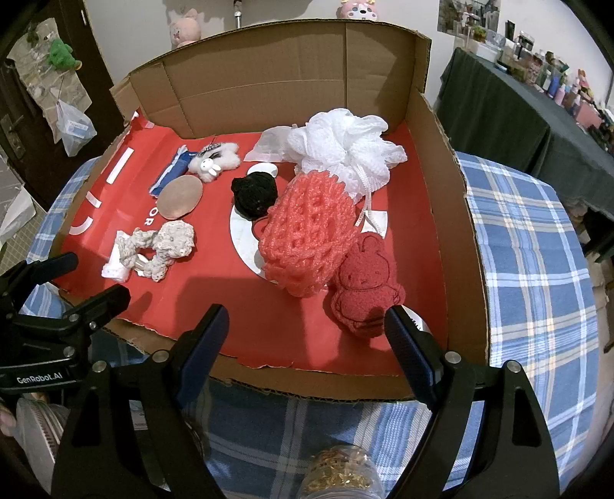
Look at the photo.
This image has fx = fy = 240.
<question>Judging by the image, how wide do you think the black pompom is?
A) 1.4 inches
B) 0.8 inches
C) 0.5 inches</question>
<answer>A</answer>
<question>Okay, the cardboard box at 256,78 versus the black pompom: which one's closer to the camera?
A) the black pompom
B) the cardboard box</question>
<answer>A</answer>
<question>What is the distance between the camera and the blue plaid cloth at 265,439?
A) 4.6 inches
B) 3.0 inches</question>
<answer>A</answer>
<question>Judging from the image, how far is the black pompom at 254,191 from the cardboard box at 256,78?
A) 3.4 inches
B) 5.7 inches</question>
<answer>B</answer>
